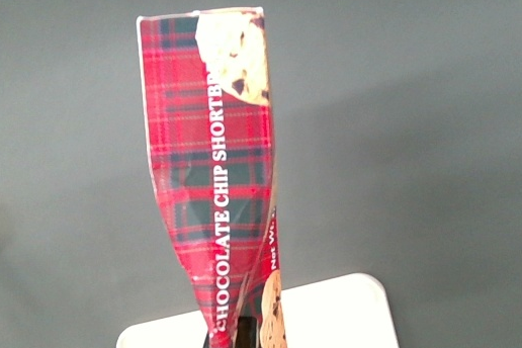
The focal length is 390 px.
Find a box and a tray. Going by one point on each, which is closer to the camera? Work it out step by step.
Box: at (216, 171), depth ≈ 12.7 cm
Tray: at (346, 334), depth ≈ 51.5 cm
Comparison: 12.7 < 51.5
Closer to the camera: box
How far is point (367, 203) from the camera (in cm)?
47.0
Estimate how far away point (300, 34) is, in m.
0.425
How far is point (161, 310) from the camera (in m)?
0.541
